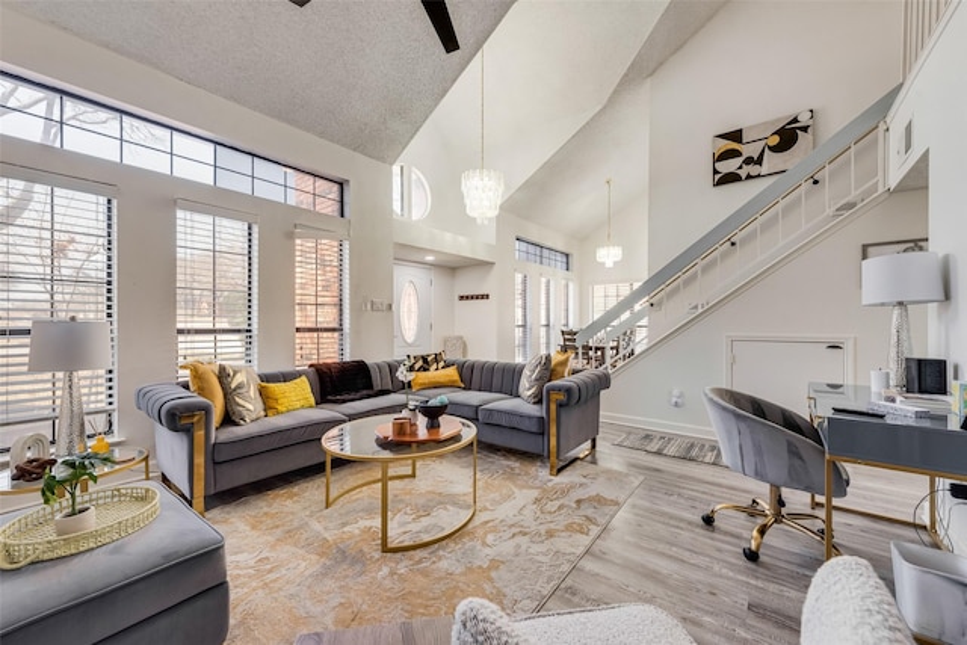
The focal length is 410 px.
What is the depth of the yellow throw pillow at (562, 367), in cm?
377.9
